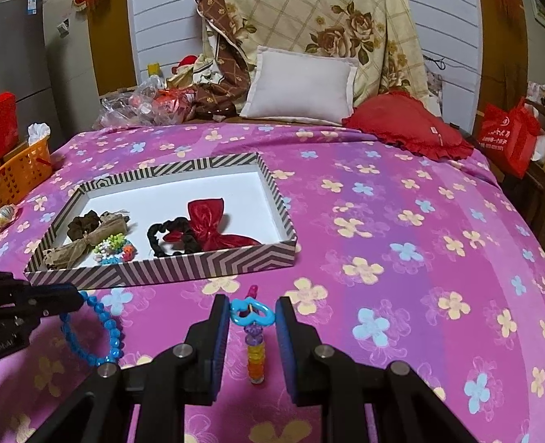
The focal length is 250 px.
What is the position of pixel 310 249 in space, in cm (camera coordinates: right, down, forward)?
(4.3, 3.1, 27.8)

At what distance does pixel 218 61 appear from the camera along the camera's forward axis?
0.844 metres

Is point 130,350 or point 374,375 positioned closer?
point 374,375

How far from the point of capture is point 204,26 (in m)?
0.797

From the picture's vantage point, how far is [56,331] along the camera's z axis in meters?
0.169

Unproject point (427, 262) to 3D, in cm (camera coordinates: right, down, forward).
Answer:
(19.0, 4.6, 25.9)

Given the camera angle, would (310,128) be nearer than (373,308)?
No

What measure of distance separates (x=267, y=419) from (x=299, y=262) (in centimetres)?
16.0

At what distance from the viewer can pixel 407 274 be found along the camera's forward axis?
0.807 ft

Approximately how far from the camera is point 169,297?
221 mm

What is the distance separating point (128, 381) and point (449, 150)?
29.39 inches

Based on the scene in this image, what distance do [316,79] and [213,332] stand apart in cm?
96.7

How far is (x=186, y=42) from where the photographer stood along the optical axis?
94.8 cm

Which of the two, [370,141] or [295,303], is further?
[370,141]

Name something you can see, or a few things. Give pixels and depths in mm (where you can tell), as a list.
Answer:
- yellow-orange bracelet [254, 358]
- red bow [211, 225]: 276 mm

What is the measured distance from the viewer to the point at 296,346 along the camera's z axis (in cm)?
7.7

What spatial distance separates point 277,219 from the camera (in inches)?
11.93

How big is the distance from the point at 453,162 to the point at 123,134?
1.024 m
